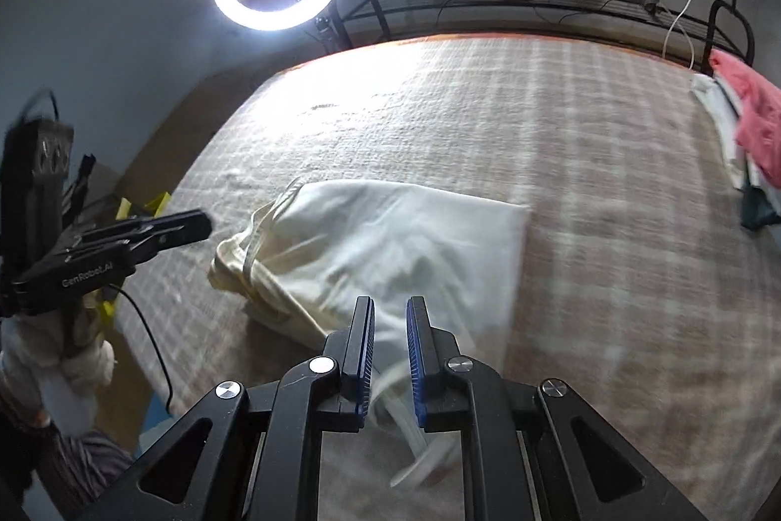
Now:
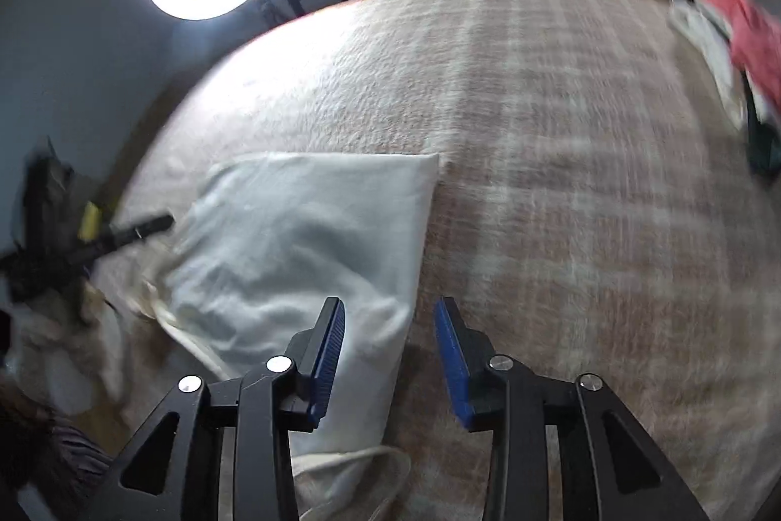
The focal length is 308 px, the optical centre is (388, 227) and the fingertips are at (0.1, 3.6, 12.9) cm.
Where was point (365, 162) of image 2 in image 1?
[470, 204]
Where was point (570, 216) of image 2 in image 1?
[612, 256]
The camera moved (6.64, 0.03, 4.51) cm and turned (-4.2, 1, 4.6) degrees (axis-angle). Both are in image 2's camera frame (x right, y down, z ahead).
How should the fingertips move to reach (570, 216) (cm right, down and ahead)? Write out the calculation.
Same point in image 1: (612, 256)
Lens distortion: too large to triangulate
Depth ≈ 13.1 cm
Right of the camera ≈ 8.9 cm
Down from the camera ≈ -0.5 cm
Offset = (right, down, depth) - fingertips = (8.9, -0.5, 13.1) - (0.1, 3.6, 12.9) = (8.8, -4.1, 0.2) cm
Would closing now pinch that exact spot? no
